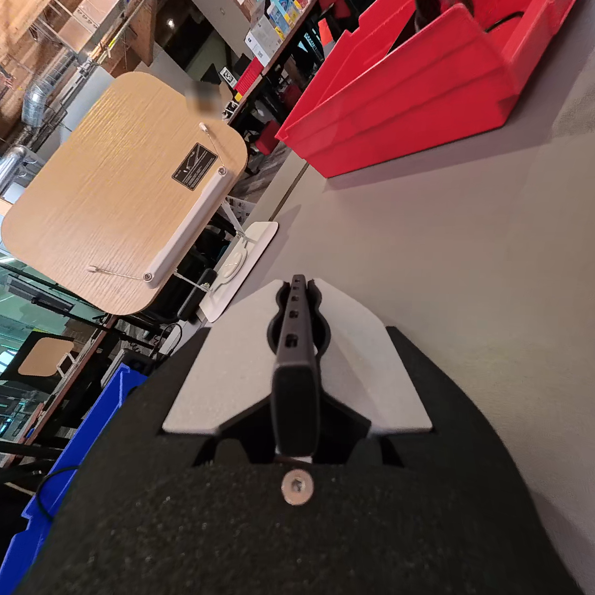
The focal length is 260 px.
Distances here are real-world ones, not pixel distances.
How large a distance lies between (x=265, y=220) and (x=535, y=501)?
55.2 cm

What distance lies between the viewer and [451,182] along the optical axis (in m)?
0.242

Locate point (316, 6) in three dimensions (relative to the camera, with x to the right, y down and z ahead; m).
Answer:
(0.175, -2.589, 2.409)

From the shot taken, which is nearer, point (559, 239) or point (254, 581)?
point (254, 581)

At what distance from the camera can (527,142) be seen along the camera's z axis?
0.674ft

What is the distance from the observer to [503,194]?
0.649 feet

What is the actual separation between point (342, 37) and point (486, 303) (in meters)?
0.486

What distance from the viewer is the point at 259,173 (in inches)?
160.34

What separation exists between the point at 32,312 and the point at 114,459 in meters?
6.769

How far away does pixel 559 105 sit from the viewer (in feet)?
0.663

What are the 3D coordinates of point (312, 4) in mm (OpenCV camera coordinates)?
(124, -2421, 2239)

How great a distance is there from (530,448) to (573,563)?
0.039 metres

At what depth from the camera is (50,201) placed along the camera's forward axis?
39.7 centimetres

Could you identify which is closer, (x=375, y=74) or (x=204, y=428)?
(x=204, y=428)

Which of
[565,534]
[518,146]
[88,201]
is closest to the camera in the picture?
[565,534]

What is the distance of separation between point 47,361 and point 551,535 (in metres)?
3.020

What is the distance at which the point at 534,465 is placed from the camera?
116 millimetres

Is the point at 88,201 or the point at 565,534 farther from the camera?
the point at 88,201

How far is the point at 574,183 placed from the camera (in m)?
0.165

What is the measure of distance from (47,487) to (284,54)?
322.6 cm

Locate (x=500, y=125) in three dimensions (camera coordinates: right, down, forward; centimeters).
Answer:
(17.4, -14.7, 22.7)

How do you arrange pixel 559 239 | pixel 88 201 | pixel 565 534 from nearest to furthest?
pixel 565 534
pixel 559 239
pixel 88 201

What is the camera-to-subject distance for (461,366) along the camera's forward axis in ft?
0.517
